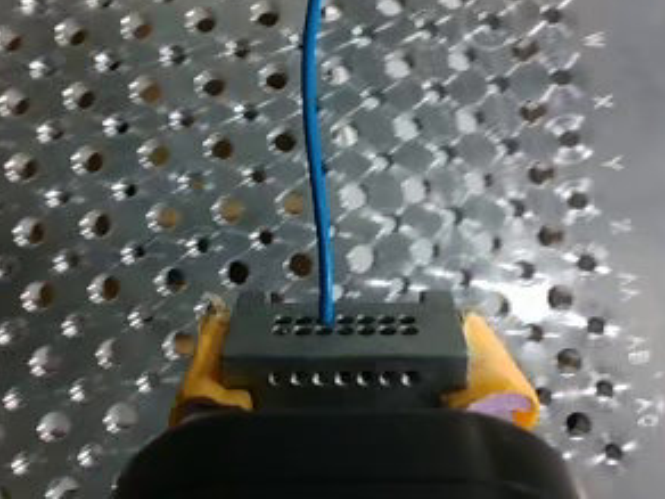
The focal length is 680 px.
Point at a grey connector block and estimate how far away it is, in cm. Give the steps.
Pixel: (381, 361)
Edges: (224, 350), (465, 350)
Span in pixels = 465 − 224 = 241 px
True span ≈ 4.2 cm
Distance from the camera = focal length × true span / span in pixels = 680 × 4.2 / 241 = 11.9 cm
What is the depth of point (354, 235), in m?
0.21
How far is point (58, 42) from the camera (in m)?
0.21
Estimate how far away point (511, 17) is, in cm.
22.0
